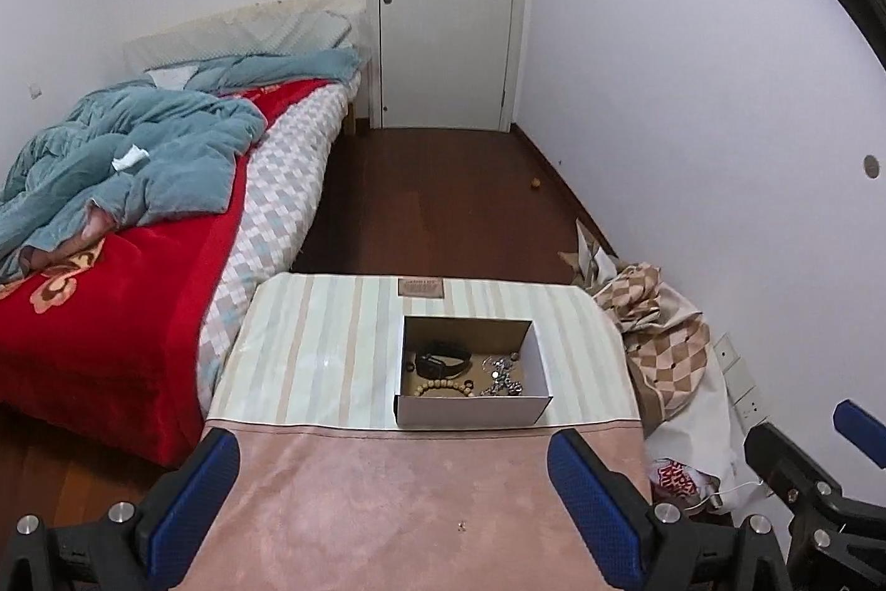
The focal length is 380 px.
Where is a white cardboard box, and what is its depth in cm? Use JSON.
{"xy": [472, 408], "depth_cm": 42.9}
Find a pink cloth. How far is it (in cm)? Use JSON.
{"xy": [399, 552], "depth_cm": 35.9}
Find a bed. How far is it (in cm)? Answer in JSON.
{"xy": [94, 270], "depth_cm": 59.5}
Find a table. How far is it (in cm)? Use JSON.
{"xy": [324, 333], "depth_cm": 56.4}
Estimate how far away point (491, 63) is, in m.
1.954
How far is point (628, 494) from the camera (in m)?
0.073
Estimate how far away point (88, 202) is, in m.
0.619
